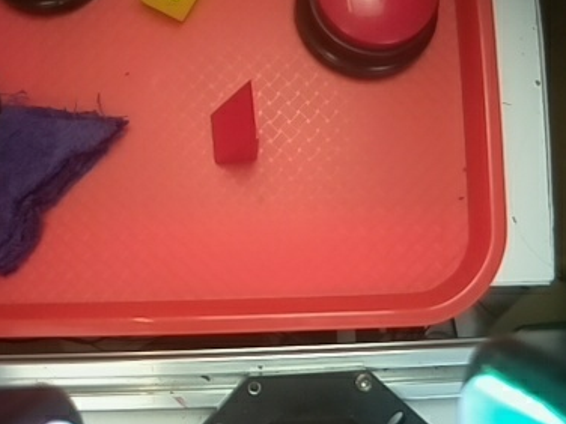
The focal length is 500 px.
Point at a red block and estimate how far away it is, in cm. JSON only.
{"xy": [232, 121], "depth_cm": 27.2}
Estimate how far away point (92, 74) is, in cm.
28.1
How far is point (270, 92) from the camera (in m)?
0.286
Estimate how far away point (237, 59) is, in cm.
28.6
